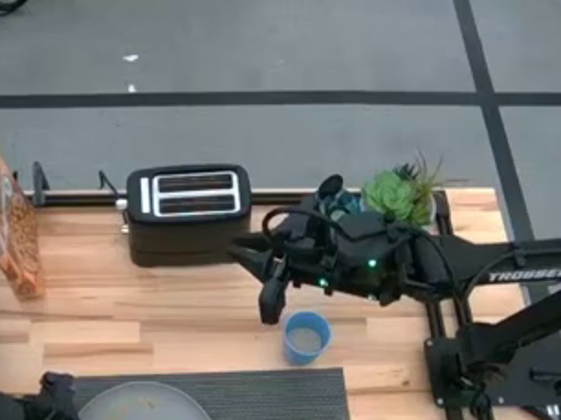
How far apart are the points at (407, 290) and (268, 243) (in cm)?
18.9
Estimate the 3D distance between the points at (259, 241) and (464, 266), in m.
0.249
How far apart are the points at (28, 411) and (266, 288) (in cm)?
39.8
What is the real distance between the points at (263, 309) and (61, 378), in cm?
32.8
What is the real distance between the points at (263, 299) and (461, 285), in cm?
22.6
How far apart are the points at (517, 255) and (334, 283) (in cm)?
20.7
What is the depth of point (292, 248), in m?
0.664
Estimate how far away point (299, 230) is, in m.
0.668
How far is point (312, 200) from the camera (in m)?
0.761
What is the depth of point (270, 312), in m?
0.692
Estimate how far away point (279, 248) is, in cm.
77.1
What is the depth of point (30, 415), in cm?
83.0
